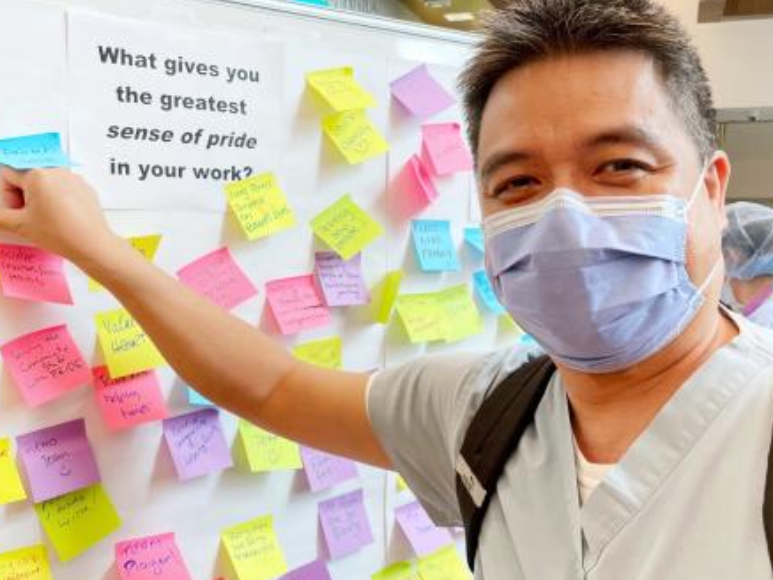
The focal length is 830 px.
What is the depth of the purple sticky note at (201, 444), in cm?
111.4
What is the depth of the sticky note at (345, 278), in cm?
124.5
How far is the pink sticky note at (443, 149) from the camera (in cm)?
135.9
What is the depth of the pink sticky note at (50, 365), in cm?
98.8
